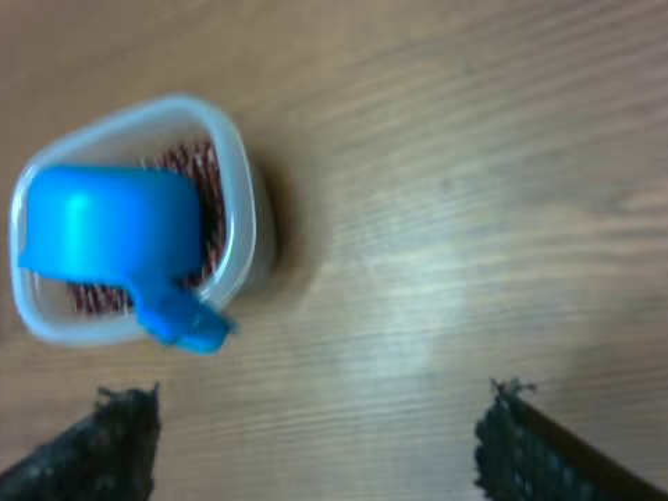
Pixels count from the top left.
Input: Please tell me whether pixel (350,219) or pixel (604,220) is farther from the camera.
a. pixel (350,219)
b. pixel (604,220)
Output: a
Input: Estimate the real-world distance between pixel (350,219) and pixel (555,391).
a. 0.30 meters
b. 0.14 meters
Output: b
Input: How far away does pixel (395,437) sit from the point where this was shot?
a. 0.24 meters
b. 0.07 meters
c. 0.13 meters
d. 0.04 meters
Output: a
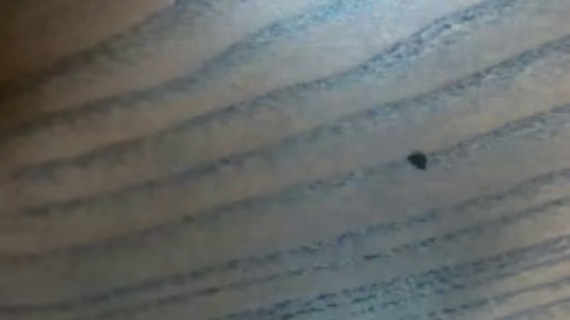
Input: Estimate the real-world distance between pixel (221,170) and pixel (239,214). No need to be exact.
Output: 0.01 meters.
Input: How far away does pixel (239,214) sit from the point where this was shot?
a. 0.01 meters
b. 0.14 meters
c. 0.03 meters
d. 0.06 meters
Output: b
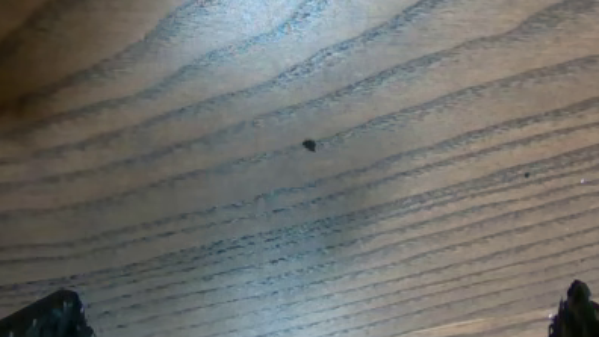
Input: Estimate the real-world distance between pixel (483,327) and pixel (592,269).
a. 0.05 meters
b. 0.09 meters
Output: a
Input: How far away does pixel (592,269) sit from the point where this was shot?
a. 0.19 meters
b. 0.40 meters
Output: a
